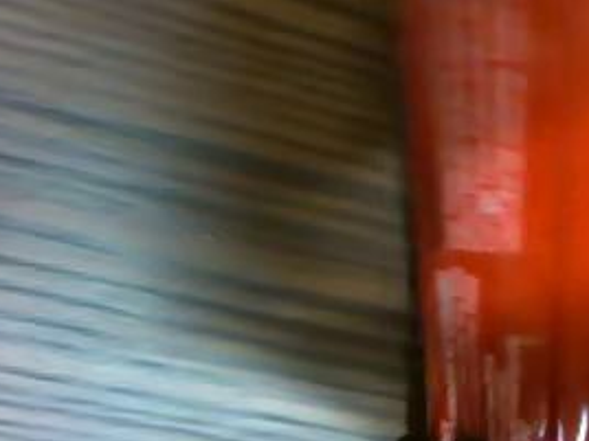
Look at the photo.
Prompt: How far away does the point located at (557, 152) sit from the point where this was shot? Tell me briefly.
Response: 75 millimetres, roughly.

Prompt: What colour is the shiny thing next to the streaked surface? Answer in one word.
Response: Red

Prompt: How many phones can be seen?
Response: None

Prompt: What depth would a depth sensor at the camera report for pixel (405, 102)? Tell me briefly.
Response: Close to 75 millimetres.

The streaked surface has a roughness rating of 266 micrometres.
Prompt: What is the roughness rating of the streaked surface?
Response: 266 micrometres

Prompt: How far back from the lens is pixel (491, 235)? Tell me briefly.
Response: 80 millimetres, roughly.

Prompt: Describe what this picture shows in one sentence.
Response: A blurry close-up of a streaked grey-brown surface that looks like wood grain, with a shiny red object along the right side.

